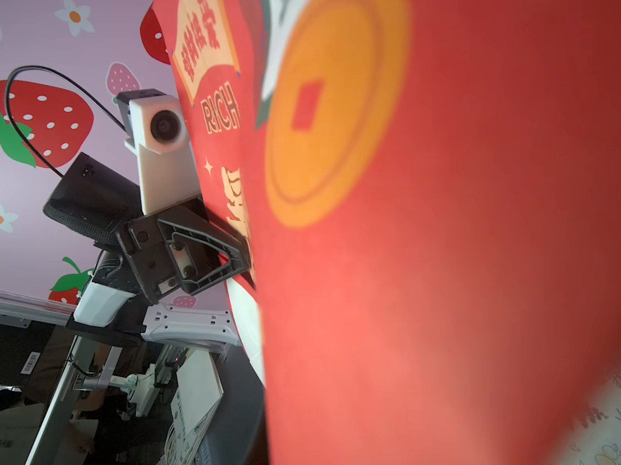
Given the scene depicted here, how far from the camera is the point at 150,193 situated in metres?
0.177

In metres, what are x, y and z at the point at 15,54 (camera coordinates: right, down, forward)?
(-0.590, -0.331, 0.470)

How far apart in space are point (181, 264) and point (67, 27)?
0.656m

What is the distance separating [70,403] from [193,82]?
99.0 centimetres

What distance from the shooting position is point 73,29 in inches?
19.70

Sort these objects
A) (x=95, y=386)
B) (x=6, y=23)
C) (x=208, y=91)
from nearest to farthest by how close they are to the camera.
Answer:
(x=208, y=91)
(x=6, y=23)
(x=95, y=386)

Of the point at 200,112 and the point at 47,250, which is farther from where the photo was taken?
the point at 47,250

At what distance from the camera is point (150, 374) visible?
1211 millimetres

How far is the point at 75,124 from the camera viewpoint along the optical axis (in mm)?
543

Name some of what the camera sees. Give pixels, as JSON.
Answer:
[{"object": "bag", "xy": [447, 281]}]

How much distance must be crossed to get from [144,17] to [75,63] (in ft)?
0.584

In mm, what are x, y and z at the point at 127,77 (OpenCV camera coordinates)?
(-423, -335, 566)

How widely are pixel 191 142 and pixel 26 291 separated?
0.759 meters

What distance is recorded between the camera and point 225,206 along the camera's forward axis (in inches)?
6.45

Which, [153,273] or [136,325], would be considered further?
[136,325]

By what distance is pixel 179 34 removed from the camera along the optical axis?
0.133m

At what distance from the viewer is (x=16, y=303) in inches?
22.40

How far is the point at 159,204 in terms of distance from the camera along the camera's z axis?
18.2 cm
